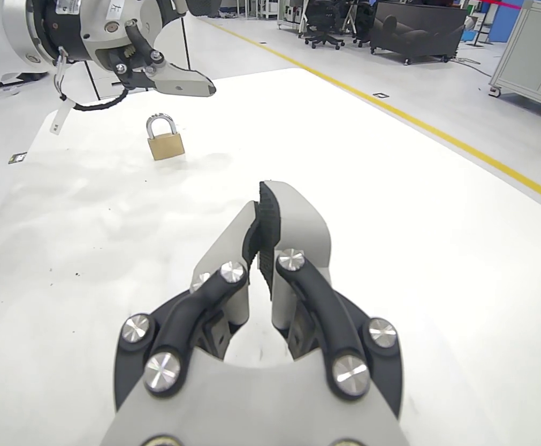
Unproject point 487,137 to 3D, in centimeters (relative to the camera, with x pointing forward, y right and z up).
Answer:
(187.7, 159.5, 62.7)

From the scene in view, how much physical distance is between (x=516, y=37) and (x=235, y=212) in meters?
3.36

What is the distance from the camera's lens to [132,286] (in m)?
0.22

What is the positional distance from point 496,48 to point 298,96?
20.265 feet

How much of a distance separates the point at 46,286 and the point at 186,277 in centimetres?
13.4

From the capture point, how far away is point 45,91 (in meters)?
2.51

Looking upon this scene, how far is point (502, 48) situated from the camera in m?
4.34

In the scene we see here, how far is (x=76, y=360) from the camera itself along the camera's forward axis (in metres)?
0.18

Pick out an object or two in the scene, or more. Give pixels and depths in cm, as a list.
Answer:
- white table (384,187): 31.0 cm
- brass padlock (166,140): 34.0 cm

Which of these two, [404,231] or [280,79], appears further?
[280,79]

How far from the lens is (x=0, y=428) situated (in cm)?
14.3

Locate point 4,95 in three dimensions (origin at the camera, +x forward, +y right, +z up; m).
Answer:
(2.441, -3.164, 1.493)

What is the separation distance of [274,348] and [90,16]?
30.0cm

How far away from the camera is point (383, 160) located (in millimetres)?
352

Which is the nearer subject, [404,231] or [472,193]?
[404,231]

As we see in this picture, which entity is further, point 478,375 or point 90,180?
point 90,180

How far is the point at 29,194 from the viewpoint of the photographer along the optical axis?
0.987 ft

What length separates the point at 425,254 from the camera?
24.2 centimetres
